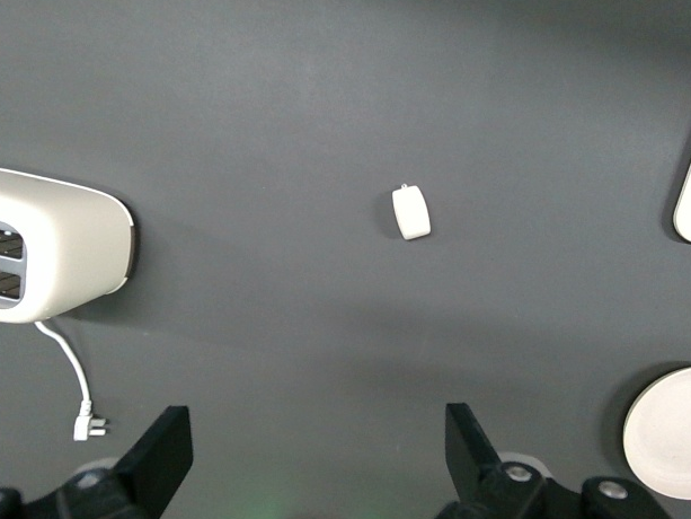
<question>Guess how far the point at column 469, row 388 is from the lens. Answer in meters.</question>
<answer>About 0.599 meters.</answer>
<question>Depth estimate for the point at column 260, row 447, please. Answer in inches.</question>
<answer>About 24.8 inches.</answer>
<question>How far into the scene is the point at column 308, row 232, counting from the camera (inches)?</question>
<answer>About 22.4 inches.</answer>
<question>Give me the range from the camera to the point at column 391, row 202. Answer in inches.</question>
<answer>About 21.9 inches.</answer>
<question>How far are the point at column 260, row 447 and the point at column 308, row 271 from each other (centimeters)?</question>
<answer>About 27.3 centimeters.</answer>
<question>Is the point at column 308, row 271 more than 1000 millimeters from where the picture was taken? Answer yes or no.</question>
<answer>No.</answer>
